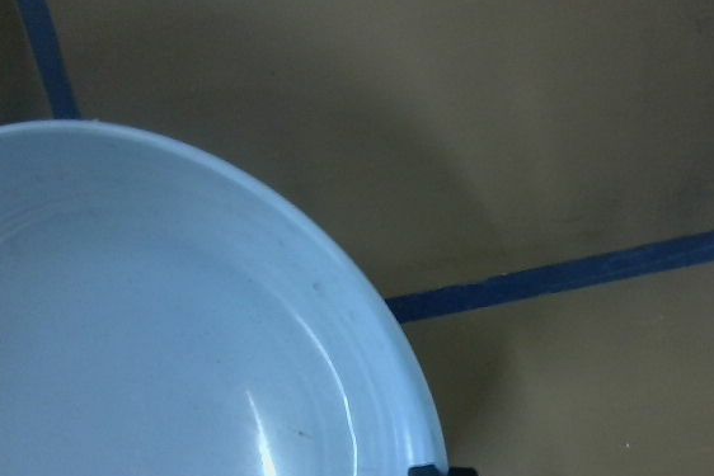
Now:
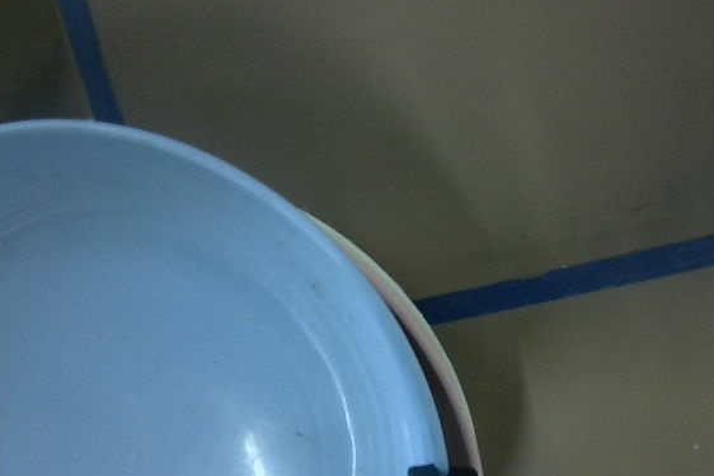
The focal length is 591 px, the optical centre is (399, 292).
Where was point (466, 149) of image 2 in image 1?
[413, 157]
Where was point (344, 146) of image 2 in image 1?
[297, 151]
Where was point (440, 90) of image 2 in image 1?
[389, 101]
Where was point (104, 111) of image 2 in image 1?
[63, 108]
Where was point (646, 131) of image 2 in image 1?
[581, 146]
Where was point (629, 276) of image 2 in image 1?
[564, 282]
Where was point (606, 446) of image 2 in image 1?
[541, 442]
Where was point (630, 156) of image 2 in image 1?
[567, 169]
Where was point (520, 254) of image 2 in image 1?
[462, 259]
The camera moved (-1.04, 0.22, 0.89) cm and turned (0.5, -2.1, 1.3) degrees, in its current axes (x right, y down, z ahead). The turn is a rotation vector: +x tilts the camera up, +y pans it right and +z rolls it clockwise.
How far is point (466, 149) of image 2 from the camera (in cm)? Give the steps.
Same point in image 1: (413, 157)
Lens distortion: small
With the camera's turn undone = (413, 157) rotated by (-0.5, 2.1, -1.3) degrees = (432, 162)
Shift in x = 432 - 466 = -34 px
Pixels from centre = 432 - 399 = 33 px
Depth = (focal length * move right - pixels from centre * move ahead) / shift = (591 * (-1.04) - 33 * 0.89) / (-34) = (-614.64 - 29.37) / (-34) = -644.01 / (-34) = 18.9 cm
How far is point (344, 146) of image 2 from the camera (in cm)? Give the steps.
Same point in image 1: (297, 151)
Lens distortion: small
With the camera's turn undone = (297, 151) rotated by (-0.5, 2.1, -1.3) degrees = (316, 159)
Shift in x = 316 - 344 = -28 px
Pixels from centre = 316 - 399 = -83 px
Depth = (focal length * move right - pixels from centre * move ahead) / shift = (591 * (-1.04) - (-83) * 0.89) / (-28) = (-614.64 - (-73.87)) / (-28) = -540.77 / (-28) = 19.3 cm
